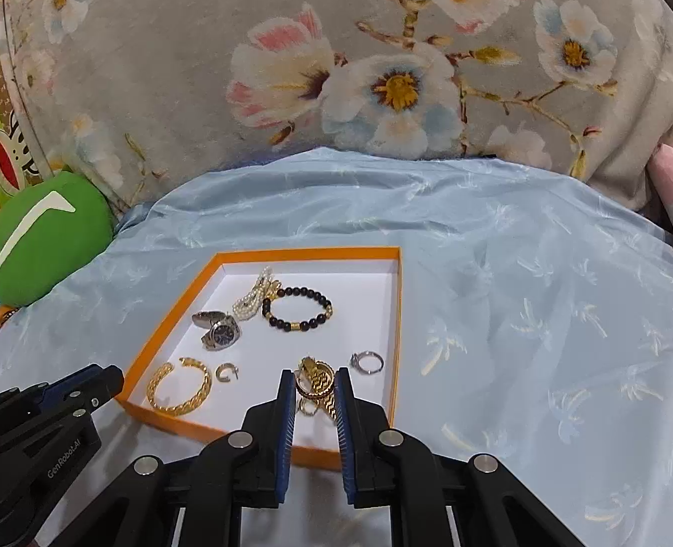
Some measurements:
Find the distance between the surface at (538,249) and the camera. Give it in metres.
0.305 m
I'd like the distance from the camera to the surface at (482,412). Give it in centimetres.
17.7 cm
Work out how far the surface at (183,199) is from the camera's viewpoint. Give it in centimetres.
48.8 cm
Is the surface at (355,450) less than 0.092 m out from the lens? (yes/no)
yes
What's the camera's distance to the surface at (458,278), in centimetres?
29.3 cm
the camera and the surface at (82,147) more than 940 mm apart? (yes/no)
no
